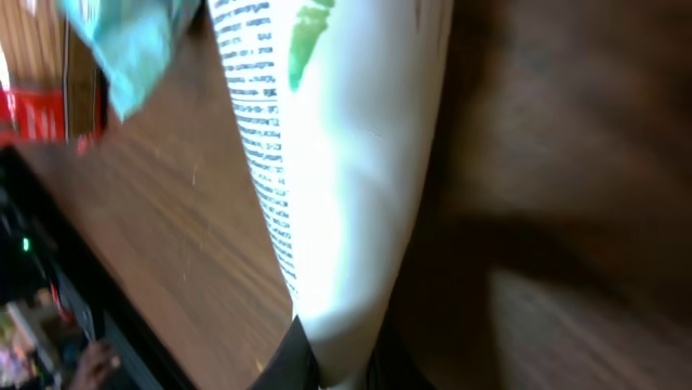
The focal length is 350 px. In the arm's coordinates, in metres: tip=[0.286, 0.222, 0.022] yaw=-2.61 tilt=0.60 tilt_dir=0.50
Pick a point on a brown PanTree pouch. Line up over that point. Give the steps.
Brown PanTree pouch: at (51, 77)
Spot straight below the gripper: (394, 267)
Gap right in the picture ≈ -0.183 m
Gap up in the picture ≈ 0.053 m
Picture right, in the arm's axes = (cos(yaw), sin(yaw)) = (cos(-2.61), sin(-2.61)) = (-0.862, -0.507)
Picture up, in the arm's axes = (-sin(yaw), cos(yaw)) = (0.507, -0.862)
Move = gap right · picture right + gap up · picture up = -0.183 · (-0.862, -0.507) + 0.053 · (0.507, -0.862) = (0.185, 0.047) m
Goal = tip + move = (0.286, 0.222) + (0.185, 0.047) = (0.471, 0.269) m
Distance to move = √(0.185² + 0.047²) = 0.191 m
Lined up already (within 0.02 m)? 0.191 ≥ 0.02, so no
